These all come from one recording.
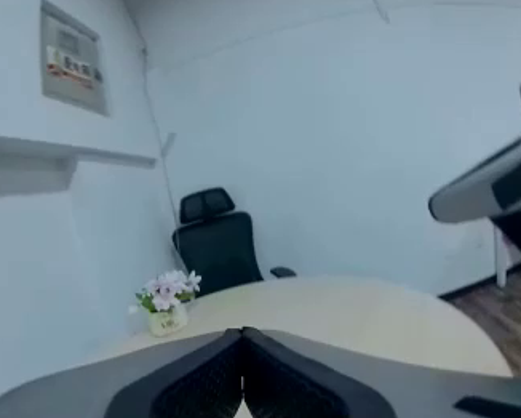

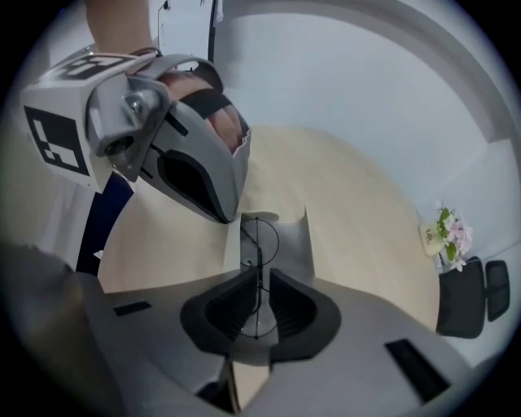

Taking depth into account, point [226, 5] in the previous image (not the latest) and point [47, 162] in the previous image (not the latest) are 159.6 cm apart.
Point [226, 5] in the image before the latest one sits 144.7 cm from the camera.
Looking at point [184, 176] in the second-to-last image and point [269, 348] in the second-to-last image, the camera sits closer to point [269, 348] in the second-to-last image.
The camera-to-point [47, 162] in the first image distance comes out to 78.6 cm.
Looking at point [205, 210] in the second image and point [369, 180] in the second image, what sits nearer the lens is point [205, 210] in the second image.
